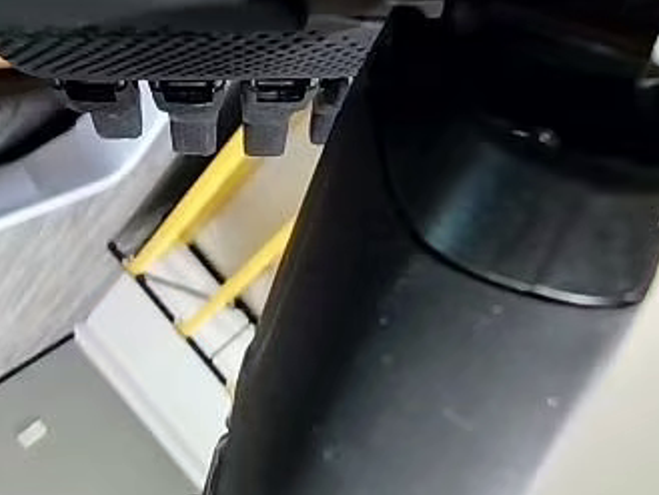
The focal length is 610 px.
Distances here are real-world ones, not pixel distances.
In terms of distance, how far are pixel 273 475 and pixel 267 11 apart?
0.190 ft

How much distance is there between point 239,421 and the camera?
0.284 ft

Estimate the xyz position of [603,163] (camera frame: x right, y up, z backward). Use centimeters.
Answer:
(2.4, 0.8, -5.7)

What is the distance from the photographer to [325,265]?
0.07 metres

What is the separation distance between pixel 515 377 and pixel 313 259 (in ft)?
0.08

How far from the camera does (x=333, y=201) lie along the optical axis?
0.07 meters

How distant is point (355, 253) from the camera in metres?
0.06

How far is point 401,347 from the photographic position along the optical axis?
0.07m

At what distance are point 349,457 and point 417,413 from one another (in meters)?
0.01

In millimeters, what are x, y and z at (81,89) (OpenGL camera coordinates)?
(-47, 30, -108)

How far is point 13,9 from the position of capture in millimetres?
55

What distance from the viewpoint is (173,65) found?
80mm

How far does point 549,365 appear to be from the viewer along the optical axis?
0.07 metres

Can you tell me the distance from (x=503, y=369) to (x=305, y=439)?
0.03m

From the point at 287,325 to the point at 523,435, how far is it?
1.13 inches

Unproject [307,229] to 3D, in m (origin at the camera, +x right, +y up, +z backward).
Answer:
(-0.003, 0.002, -0.071)

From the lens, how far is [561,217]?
5.8cm
